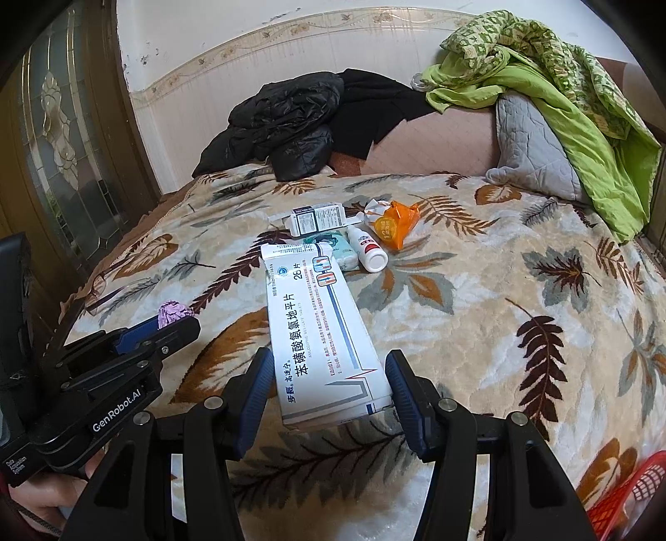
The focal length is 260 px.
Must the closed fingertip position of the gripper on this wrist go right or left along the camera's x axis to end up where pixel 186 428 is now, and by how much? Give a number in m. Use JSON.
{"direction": "left", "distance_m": 0.045}

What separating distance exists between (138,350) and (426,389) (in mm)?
146

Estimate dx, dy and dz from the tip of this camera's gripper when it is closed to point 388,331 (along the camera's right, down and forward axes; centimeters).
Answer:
(5.5, 0.4, 10.0)

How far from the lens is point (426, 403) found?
7.7 cm

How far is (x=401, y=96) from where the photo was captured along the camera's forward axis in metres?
0.548

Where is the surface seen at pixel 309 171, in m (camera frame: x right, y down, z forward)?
(-0.046, -0.290, 0.593)

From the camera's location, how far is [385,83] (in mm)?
603

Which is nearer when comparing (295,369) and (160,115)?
(295,369)

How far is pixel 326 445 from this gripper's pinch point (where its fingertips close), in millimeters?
80

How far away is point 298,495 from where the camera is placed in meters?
0.132

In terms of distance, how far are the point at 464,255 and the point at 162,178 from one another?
4.249 ft

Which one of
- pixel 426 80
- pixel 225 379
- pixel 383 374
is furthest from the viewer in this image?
pixel 426 80

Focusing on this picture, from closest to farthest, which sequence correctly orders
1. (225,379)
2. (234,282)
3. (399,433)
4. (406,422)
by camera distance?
(406,422) < (399,433) < (225,379) < (234,282)

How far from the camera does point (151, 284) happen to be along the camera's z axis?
1.162 feet

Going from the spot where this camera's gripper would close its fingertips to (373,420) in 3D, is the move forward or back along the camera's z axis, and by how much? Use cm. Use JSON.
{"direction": "forward", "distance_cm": 3.7}

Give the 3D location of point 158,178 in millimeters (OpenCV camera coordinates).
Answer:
(-821, -528, 952)

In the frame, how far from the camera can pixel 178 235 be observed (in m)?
0.469

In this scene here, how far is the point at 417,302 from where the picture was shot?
0.253 m

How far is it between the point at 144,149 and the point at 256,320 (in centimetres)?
117.5

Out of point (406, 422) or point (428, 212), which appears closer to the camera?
point (406, 422)

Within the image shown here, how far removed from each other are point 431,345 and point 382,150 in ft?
1.847

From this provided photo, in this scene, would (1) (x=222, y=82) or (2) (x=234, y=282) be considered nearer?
(2) (x=234, y=282)

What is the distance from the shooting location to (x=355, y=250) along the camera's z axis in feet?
1.016

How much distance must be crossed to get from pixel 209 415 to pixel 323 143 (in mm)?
656

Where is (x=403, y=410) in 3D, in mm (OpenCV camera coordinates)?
(29, 47, 88)

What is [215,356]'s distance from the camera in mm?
230

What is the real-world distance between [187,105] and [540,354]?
1.317 meters
